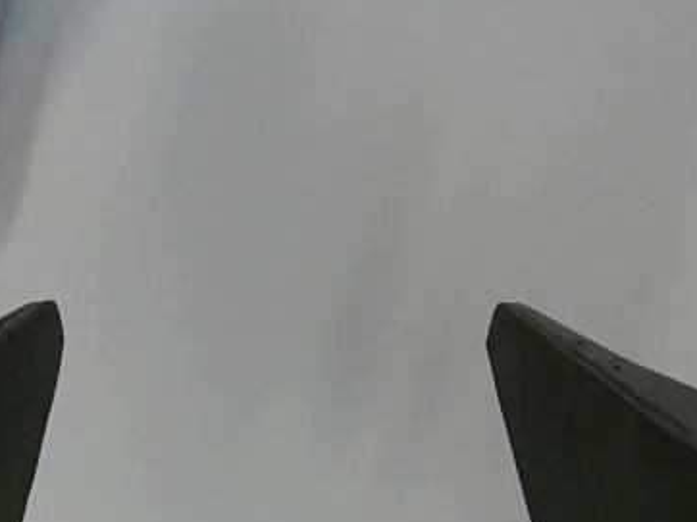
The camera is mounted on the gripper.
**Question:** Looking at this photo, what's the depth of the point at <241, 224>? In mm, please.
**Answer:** Roughly 471 mm

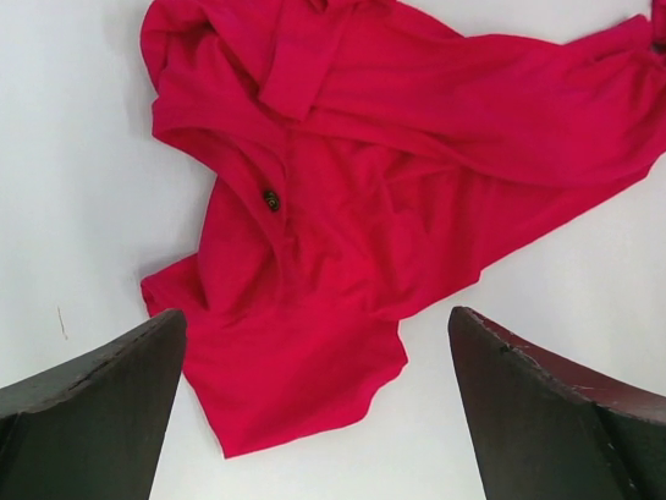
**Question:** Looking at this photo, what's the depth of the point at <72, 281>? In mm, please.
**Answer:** Roughly 354 mm

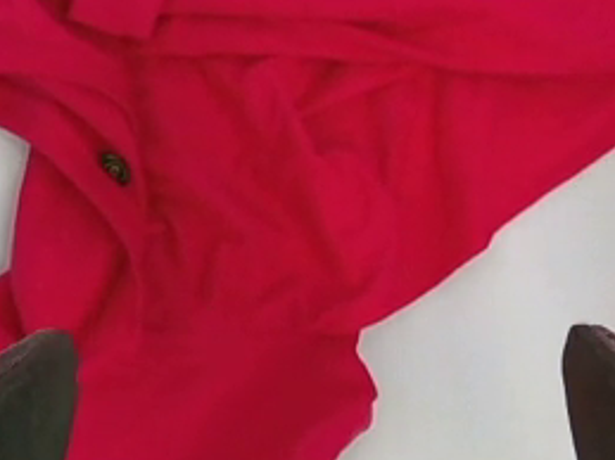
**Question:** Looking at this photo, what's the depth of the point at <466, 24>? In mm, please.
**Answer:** Roughly 489 mm

